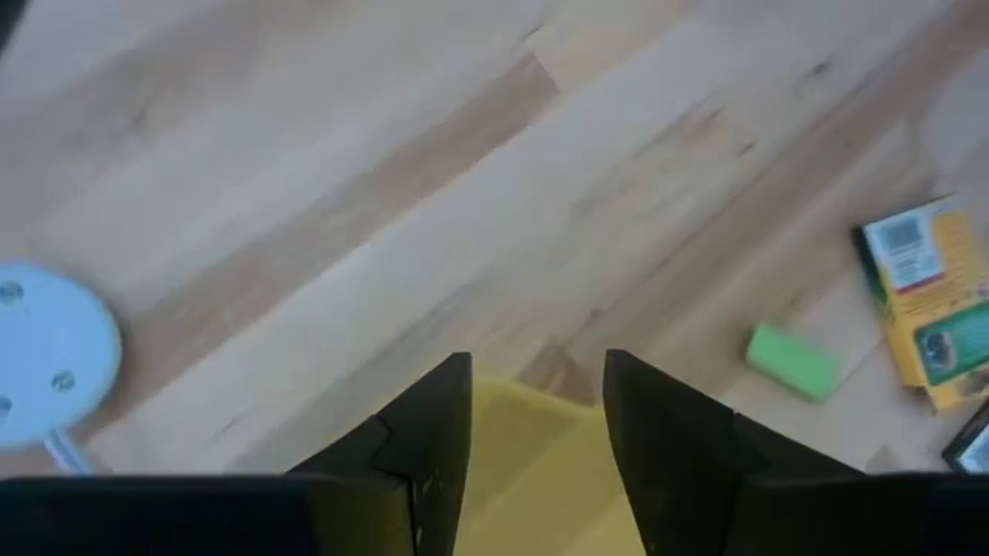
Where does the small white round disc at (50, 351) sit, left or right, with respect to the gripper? Left.
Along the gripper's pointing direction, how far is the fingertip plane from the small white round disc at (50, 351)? 6.8 cm.
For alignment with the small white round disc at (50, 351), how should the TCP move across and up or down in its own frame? Left 17.7 cm; down 3.2 cm.
